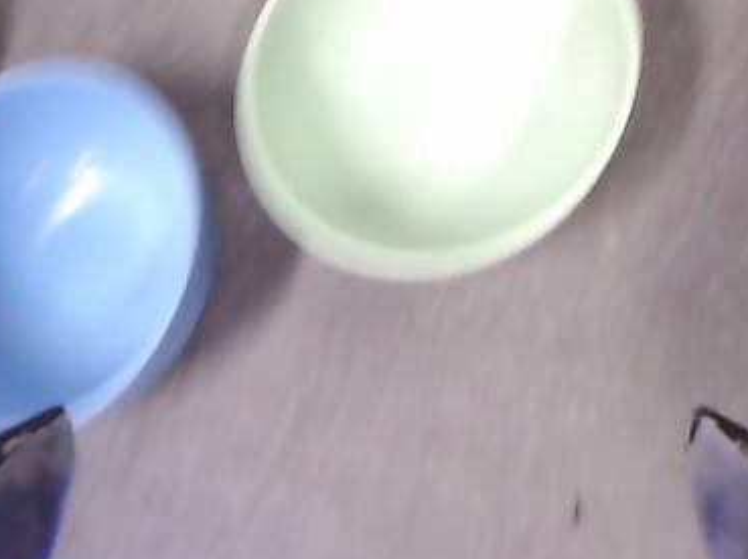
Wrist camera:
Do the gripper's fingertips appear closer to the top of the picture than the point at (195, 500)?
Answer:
Yes.
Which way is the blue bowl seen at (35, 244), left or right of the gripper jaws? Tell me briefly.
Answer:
From what I can see, left.
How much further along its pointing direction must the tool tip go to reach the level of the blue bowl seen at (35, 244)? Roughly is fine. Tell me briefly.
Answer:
Still 25 centimeters.
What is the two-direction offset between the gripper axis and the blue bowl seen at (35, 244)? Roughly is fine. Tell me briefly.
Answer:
Move 15 centimeters left and 6 centimeters down.
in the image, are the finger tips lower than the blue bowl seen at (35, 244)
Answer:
Yes.
